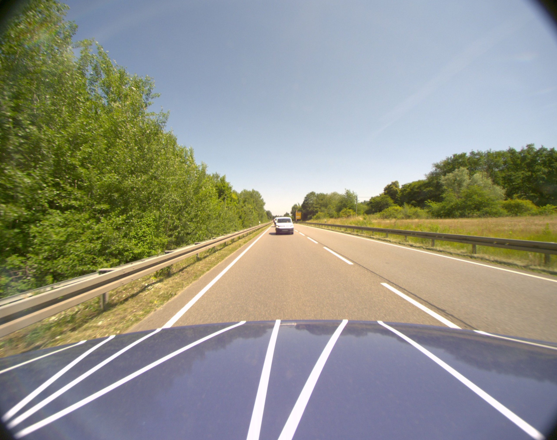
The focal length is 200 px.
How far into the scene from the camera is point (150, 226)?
24.7ft

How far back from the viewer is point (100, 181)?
18.0ft

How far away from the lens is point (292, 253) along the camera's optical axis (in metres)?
9.27

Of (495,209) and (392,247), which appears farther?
(495,209)

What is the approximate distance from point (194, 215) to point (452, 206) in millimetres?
41565

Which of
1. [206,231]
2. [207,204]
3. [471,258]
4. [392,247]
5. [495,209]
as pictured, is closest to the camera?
[471,258]

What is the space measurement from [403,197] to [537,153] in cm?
3091

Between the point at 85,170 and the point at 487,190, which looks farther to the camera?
the point at 487,190

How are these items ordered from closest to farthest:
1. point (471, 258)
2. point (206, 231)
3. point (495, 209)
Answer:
point (471, 258)
point (206, 231)
point (495, 209)

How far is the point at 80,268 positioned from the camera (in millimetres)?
4895

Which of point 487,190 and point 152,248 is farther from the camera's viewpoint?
point 487,190

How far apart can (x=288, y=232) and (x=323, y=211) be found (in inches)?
1907

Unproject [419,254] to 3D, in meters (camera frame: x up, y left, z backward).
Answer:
(-1.46, -6.02, -8.46)

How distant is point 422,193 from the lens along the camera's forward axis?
62775 mm

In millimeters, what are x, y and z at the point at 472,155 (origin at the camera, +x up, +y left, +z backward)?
(15114, -45550, -46599)

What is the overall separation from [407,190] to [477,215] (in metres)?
39.8

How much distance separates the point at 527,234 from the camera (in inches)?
385

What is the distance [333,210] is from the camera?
64.1 meters

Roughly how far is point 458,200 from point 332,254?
39.9 m

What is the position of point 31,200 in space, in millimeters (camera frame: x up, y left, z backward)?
(389, 4920, -3950)

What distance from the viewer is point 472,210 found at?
32.2 m

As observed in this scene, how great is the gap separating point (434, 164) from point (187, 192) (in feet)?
230

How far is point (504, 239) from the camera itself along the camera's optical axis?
32.2ft
